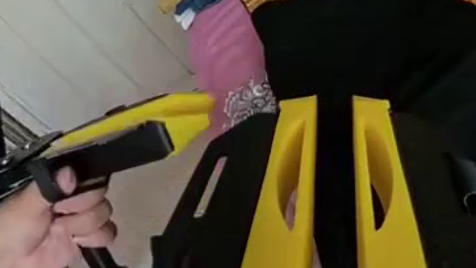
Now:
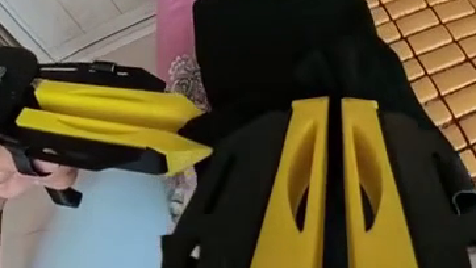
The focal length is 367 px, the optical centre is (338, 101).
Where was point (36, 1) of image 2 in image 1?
[68, 109]
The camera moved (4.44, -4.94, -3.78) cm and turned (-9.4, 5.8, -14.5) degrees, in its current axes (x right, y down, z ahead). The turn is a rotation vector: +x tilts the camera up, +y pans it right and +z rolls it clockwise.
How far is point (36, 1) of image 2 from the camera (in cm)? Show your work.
Same point in image 1: (68, 109)
Lens distortion: too large to triangulate
Estimated depth ≈ 104.7 cm
